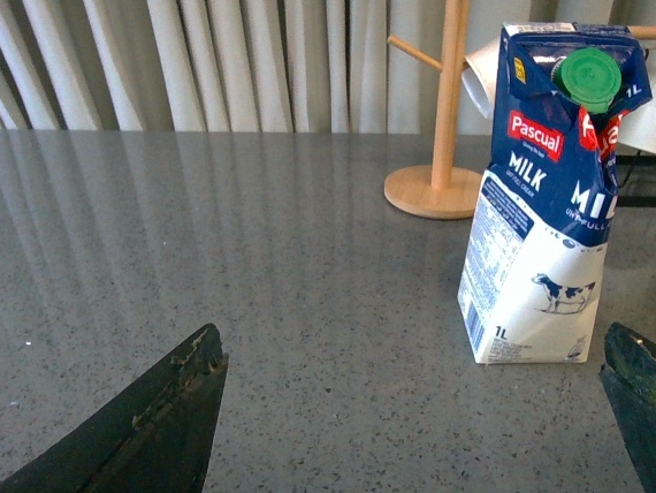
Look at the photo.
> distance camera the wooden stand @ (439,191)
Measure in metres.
0.507
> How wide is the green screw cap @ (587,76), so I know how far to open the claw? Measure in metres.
0.031
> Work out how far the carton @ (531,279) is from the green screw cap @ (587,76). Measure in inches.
4.3
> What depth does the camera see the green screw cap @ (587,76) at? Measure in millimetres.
223
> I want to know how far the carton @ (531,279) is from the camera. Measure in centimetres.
25.5
